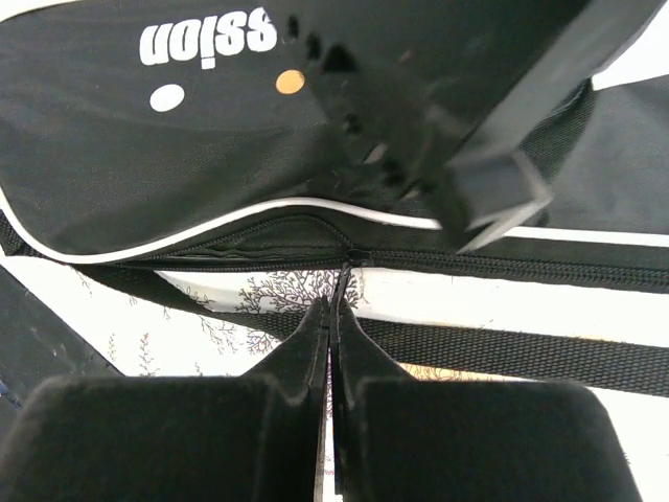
- the point at (498, 357) or the point at (192, 313) nearer camera: The point at (498, 357)
- the point at (498, 357) to the point at (82, 169) dist: 0.18 m
- est. distance the point at (239, 221) to the point at (192, 313): 0.06 m
- nearest to cam (the point at (496, 346)|the point at (164, 369)): The point at (496, 346)
- estimated depth of the point at (239, 221): 0.16 m
- the point at (255, 293) distance from lens: 0.18 m
- distance the point at (496, 346) to the point at (255, 293): 0.10 m
- depth of the point at (82, 169): 0.16 m
